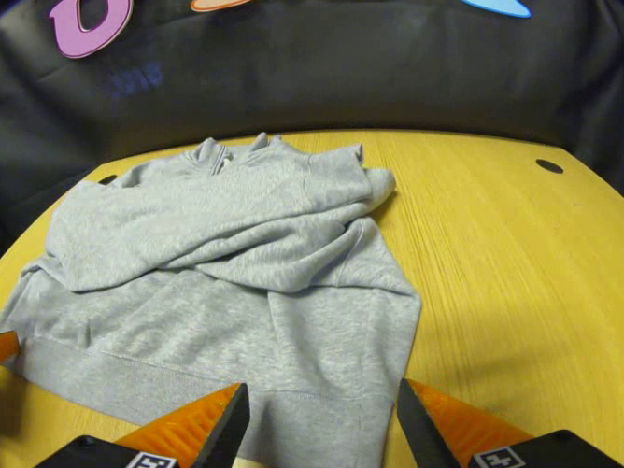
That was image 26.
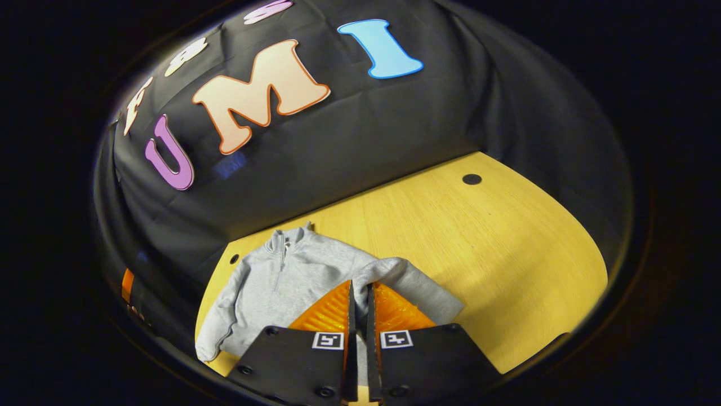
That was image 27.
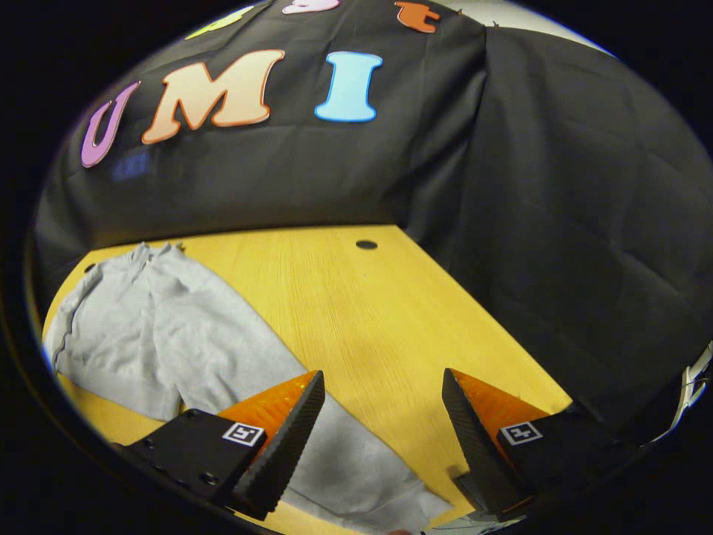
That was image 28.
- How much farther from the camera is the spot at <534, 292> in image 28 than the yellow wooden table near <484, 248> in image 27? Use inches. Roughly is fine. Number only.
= 10
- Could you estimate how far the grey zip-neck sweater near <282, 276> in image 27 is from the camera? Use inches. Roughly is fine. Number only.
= 15
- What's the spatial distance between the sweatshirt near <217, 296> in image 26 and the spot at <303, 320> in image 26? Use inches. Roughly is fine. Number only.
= 3
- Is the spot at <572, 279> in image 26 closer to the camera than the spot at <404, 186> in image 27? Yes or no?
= yes
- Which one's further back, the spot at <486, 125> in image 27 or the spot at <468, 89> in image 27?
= spot at <486, 125> in image 27
